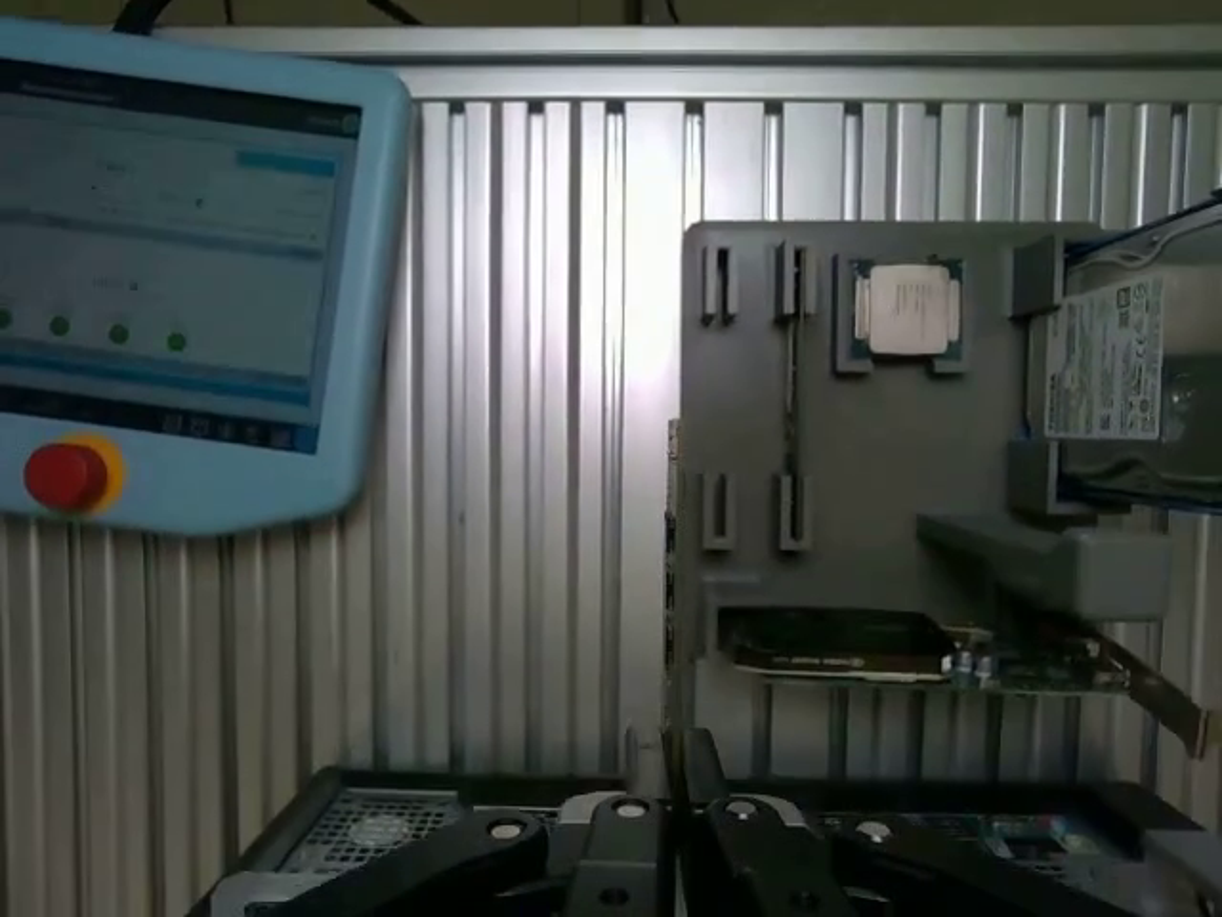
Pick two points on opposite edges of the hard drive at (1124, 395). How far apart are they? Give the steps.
True size: about 10.7 cm
Edges: (1124, 234), (1124, 505)
Apparent size = 505 - 234 = 271 px
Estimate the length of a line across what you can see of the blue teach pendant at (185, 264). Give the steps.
True size: about 22.7 cm
Edges: (156, 532), (209, 50)
Apparent size = sqrt((209 - 156)^2 + (532 - 50)^2) = 485 px
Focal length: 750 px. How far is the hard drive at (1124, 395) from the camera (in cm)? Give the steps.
Distance from the camera = focal length * true size / apparent size = 750 * 10.7 / 271 = 29.6 cm
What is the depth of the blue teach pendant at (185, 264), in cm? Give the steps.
Distance from the camera = focal length * true size / apparent size = 750 * 22.7 / 485 = 35.1 cm
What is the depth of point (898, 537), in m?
0.37
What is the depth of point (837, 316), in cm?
35.7
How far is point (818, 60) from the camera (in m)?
0.37
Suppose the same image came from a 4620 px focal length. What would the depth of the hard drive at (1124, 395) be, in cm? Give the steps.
Distance from the camera = focal length * true size / apparent size = 4620 * 10.7 / 271 = 182.4 cm
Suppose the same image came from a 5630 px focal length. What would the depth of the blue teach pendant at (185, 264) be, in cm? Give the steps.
Distance from the camera = focal length * true size / apparent size = 5630 * 22.7 / 485 = 263.5 cm
